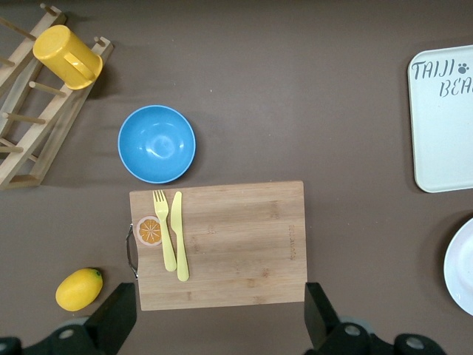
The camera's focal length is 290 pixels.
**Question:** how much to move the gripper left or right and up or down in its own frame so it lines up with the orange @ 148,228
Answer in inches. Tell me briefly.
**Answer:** Shift 6.3in left and 2.4in down.

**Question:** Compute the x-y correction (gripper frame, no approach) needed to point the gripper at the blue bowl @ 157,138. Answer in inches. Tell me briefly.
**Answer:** Shift 5.6in left and 4.2in up.

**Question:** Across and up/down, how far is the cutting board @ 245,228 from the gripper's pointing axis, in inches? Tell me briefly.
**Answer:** Shift 0.9in right and 2.5in down.

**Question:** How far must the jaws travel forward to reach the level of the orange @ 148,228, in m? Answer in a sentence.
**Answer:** The gripper's remaining advance to be level with the orange @ 148,228 is 0.375m.

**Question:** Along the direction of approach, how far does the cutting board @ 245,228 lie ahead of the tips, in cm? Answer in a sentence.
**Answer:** The approach depth from the fingertips to the cutting board @ 245,228 is about 37.8cm.

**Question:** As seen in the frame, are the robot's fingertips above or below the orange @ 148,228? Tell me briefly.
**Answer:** The robot's fingertips appear below the orange @ 148,228 in the frame.

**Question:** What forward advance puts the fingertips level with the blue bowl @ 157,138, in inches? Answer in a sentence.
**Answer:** The forward distance from the fingertips along the gripper's axis to the blue bowl @ 157,138 is 14.9in.

